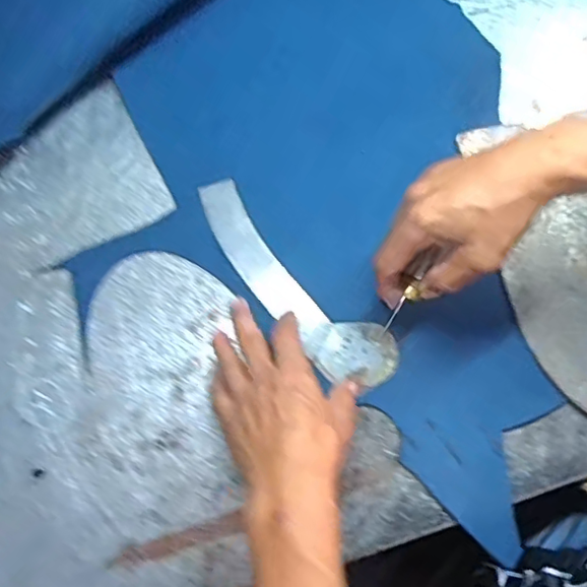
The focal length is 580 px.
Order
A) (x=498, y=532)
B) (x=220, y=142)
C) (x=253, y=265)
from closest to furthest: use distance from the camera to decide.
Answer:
(x=498, y=532), (x=253, y=265), (x=220, y=142)

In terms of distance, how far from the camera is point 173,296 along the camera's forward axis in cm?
48.9

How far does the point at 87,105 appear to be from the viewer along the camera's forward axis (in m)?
0.53

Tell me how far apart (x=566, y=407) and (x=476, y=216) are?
0.621ft

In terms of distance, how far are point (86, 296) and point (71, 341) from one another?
4.1 centimetres

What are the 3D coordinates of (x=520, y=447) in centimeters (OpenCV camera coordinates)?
(17.5, 11.8, 44.3)

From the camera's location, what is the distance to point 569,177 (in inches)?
13.38

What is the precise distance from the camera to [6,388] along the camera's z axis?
46.7cm

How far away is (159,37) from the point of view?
55.7cm

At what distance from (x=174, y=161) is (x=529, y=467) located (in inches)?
15.54

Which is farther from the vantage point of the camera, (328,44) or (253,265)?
(328,44)

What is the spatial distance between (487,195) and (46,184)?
1.244ft

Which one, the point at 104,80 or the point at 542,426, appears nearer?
the point at 542,426

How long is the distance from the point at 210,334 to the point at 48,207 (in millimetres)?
187

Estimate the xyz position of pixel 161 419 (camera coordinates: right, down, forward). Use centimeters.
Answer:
(-10.5, 10.1, 46.1)

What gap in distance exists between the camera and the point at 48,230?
505mm

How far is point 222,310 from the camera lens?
483 millimetres

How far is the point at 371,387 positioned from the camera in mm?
460

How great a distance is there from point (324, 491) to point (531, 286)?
0.25 meters

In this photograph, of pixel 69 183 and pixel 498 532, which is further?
pixel 69 183

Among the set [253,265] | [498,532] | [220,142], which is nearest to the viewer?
[498,532]

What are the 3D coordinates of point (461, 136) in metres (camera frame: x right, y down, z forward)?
(0.147, -0.138, 0.504)

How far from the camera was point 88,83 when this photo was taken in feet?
1.75
